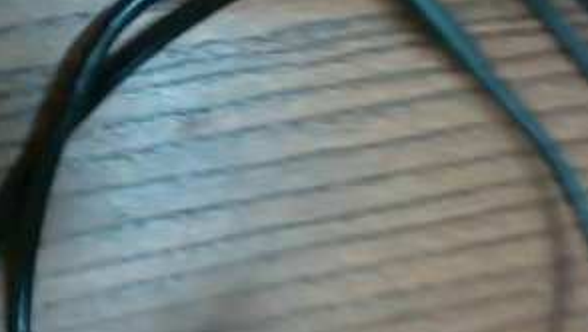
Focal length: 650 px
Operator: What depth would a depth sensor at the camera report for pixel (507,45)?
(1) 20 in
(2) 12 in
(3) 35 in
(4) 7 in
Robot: 4
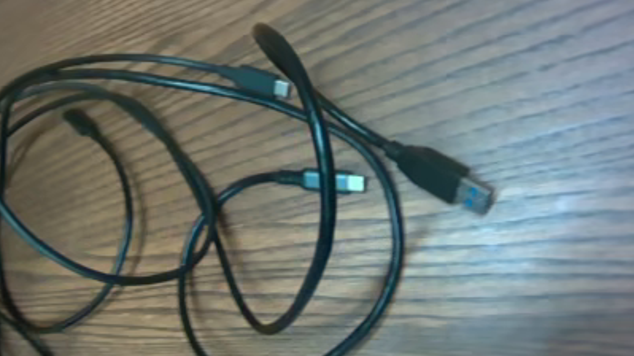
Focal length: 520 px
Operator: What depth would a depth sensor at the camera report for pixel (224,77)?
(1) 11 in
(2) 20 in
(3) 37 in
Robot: 1
